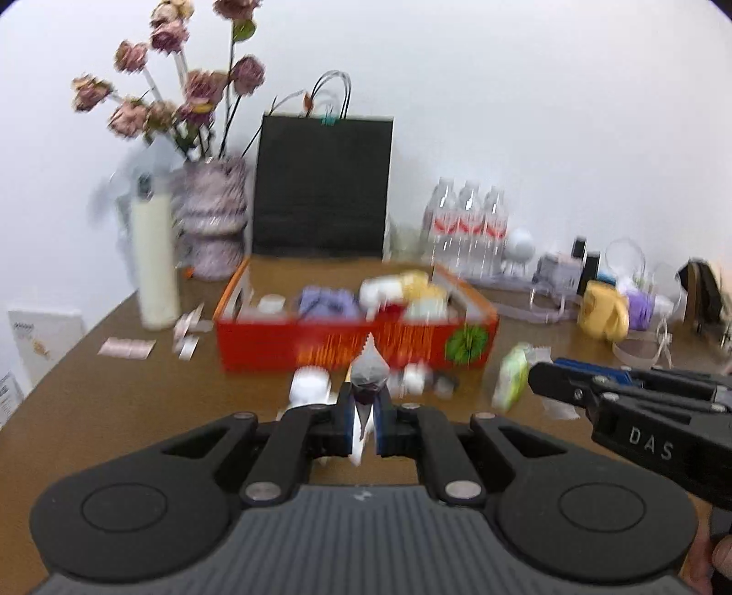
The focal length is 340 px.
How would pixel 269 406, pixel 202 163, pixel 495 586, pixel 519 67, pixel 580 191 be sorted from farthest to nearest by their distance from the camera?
pixel 580 191 > pixel 519 67 > pixel 202 163 > pixel 269 406 > pixel 495 586

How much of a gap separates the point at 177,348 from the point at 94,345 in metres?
0.141

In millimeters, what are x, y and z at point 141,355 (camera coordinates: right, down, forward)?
(-288, 61, 369)

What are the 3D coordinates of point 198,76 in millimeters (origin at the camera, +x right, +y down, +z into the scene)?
(-263, -366, 401)

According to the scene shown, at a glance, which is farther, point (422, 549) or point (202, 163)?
point (202, 163)

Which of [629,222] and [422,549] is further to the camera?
[629,222]

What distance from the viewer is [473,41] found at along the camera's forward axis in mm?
577

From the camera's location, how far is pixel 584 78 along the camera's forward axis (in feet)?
2.000

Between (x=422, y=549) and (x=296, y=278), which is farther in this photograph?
(x=296, y=278)

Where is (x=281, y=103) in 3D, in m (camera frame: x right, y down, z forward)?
(-0.166, -0.406, 0.577)

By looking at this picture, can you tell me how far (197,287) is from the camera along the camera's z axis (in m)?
0.594

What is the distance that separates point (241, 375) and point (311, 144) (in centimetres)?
43.3

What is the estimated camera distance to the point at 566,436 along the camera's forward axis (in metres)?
0.297

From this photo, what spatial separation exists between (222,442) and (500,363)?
420 mm

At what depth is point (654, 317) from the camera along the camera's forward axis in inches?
25.88

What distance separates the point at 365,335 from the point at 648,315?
65.1 centimetres

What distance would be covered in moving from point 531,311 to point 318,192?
46.7 centimetres

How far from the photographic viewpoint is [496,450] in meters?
0.073

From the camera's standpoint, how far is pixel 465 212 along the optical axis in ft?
2.328

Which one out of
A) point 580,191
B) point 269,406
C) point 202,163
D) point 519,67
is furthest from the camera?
point 580,191

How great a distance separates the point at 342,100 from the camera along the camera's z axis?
2.036 feet

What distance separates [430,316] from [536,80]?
2.236ft

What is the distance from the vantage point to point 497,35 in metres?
0.568
